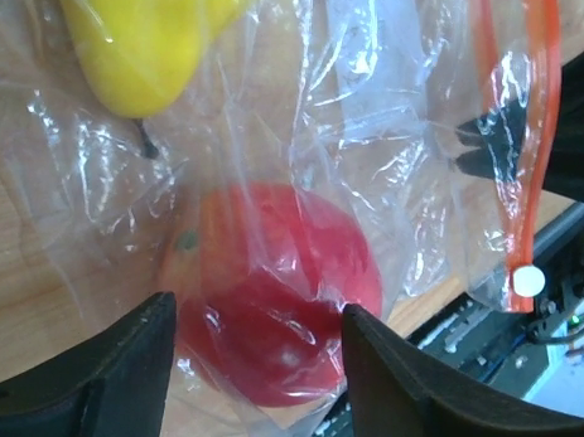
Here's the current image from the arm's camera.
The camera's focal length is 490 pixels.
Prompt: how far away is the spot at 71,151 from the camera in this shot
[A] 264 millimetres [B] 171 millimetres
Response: [B]

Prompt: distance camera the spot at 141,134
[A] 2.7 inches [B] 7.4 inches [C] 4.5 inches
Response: [B]

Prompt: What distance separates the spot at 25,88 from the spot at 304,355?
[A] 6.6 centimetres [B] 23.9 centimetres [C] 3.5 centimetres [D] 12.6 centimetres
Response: [D]

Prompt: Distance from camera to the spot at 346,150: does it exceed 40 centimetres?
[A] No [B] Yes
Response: [A]

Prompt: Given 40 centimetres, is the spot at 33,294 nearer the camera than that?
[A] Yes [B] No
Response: [A]

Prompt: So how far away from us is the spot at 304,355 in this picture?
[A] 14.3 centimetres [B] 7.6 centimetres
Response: [A]

